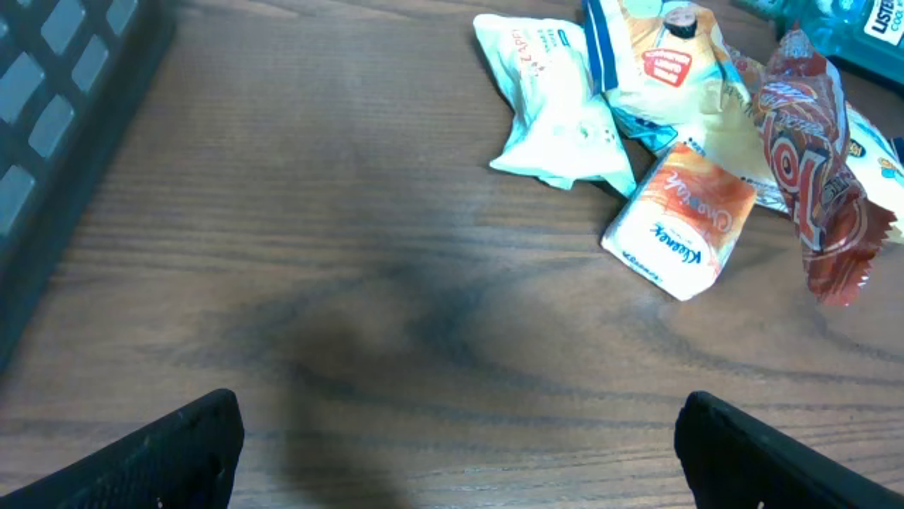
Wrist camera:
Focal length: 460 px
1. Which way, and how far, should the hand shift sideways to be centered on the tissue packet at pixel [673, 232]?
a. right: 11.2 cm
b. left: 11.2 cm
a
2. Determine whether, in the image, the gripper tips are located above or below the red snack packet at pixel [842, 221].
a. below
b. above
a
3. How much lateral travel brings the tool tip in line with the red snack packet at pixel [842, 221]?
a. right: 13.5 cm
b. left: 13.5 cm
a
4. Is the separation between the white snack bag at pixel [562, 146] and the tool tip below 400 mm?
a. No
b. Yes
b
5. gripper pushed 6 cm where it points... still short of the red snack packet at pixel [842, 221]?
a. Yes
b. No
a
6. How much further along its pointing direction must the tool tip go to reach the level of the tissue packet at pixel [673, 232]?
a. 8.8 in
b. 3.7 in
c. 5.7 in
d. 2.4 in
c
